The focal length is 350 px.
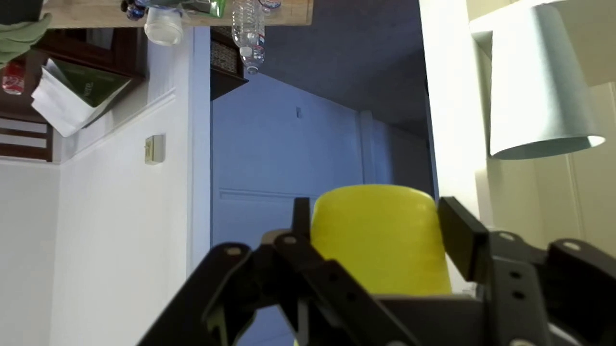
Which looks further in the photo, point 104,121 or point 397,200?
point 104,121

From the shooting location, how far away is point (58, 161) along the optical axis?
246.9 centimetres

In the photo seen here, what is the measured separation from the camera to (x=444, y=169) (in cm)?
36.5

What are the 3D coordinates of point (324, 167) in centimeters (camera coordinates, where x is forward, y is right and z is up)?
(339.6, 13.5, 7.5)

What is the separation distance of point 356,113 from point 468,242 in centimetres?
383.8

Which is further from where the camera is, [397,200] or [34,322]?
[34,322]

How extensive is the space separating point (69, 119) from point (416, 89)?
9.115 feet

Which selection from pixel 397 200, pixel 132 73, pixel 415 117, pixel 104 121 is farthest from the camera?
pixel 415 117

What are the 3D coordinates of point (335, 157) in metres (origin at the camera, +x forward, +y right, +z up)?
(3.527, 0.251, 0.179)

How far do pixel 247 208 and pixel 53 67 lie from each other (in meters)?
1.552

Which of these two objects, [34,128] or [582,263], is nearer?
[582,263]

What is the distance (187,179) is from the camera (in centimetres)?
120.3

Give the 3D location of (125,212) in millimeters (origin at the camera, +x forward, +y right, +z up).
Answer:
(1610, -843, -169)

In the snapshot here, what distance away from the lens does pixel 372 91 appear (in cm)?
338.7

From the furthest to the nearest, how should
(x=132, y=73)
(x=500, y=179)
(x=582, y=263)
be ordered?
1. (x=132, y=73)
2. (x=500, y=179)
3. (x=582, y=263)

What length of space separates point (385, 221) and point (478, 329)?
6.7 cm

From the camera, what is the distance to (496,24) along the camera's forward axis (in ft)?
1.113

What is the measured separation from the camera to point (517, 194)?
422mm

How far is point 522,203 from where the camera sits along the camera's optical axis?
433 millimetres

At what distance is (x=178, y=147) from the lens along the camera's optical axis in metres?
1.281

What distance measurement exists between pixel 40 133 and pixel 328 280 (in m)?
2.967

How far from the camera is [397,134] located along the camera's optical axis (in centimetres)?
430.4

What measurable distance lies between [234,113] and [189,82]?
5.075 feet
